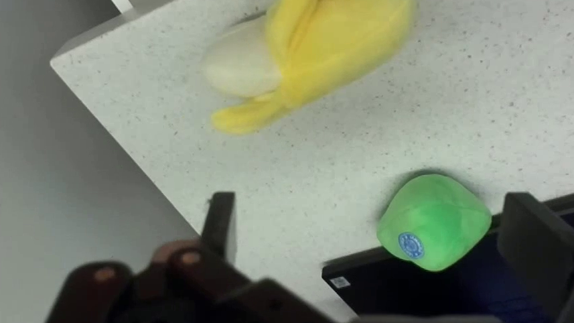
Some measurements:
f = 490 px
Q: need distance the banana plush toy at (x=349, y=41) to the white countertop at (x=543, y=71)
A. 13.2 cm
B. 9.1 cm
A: A
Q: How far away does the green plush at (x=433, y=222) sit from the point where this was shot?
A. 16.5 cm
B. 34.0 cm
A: B
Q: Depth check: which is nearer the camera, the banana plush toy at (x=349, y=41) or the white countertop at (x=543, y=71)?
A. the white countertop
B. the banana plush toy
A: B
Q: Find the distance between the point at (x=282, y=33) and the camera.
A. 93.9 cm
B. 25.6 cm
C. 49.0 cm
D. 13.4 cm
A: B
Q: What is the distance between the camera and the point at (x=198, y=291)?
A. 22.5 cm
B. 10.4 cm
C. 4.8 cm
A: B
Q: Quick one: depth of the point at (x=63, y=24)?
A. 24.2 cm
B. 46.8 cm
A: B
